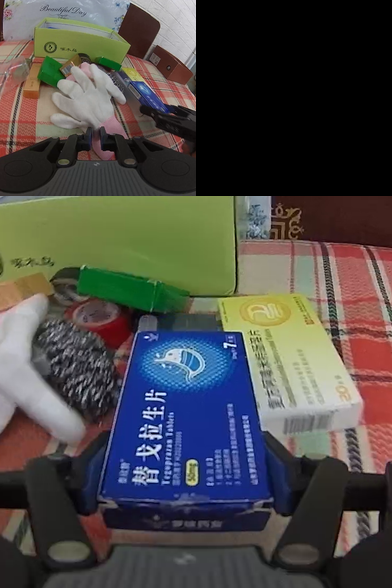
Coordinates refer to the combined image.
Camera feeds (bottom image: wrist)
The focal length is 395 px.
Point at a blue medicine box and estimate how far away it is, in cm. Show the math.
Location: (188, 414)
Edge pixels: (115, 417), (259, 421)
Span in pixels = √((259 − 115)² + (421 − 417)²) = 144 px
True span ≈ 4.8 cm
Distance = focal length × true span ÷ span in pixels = 395 × 4.8 ÷ 144 = 13.2 cm
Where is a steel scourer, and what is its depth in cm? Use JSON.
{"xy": [76, 371], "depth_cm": 21.0}
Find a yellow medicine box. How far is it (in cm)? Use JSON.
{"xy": [294, 361], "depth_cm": 21.9}
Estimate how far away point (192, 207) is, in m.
0.271
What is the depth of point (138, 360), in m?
0.154
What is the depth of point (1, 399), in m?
0.188
